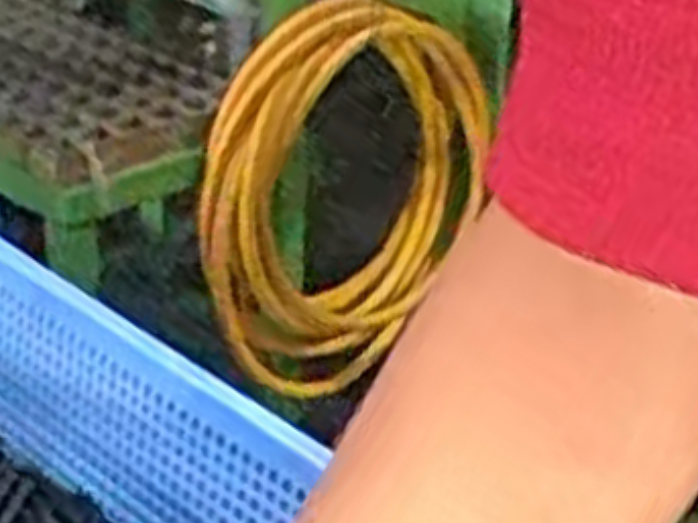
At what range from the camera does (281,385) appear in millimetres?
1497

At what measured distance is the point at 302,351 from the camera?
5.143 ft

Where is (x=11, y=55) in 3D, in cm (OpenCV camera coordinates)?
(-51.1, -31.1, 222.1)

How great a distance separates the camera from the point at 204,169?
1.404m

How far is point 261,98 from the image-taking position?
138.1 cm

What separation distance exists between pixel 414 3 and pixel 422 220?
0.769ft

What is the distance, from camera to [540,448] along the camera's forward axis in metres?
0.341

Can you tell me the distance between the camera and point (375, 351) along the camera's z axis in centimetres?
161.2

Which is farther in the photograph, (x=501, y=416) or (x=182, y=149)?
(x=182, y=149)

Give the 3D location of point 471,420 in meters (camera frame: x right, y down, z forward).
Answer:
(0.029, 0.037, 0.340)

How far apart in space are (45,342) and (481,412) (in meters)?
0.398

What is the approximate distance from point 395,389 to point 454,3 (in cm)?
128.0

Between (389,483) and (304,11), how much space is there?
1106 millimetres

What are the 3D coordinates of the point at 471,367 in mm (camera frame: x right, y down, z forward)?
(29, 25, 343)

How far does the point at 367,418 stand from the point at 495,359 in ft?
0.114

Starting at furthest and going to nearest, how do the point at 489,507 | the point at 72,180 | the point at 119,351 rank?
the point at 72,180, the point at 119,351, the point at 489,507

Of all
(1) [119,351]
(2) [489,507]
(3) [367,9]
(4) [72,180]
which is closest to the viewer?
(2) [489,507]

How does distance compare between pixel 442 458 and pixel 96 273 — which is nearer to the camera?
pixel 442 458

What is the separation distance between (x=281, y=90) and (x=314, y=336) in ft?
0.993

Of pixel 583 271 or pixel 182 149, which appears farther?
pixel 182 149

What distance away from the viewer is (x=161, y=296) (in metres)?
1.434

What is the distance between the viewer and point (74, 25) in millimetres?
2391

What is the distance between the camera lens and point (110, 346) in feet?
2.288
